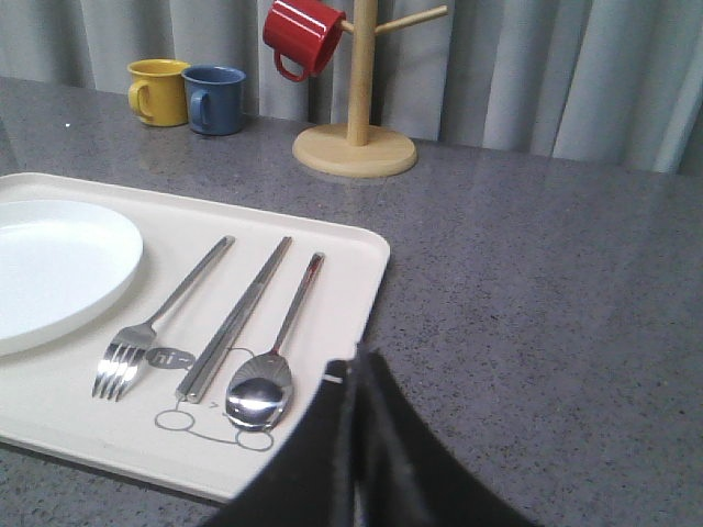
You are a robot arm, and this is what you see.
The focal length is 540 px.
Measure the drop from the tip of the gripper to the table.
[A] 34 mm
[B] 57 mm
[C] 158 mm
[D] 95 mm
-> [C]
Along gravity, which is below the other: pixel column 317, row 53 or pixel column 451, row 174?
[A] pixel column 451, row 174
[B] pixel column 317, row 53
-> [A]
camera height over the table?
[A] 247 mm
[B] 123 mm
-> [A]
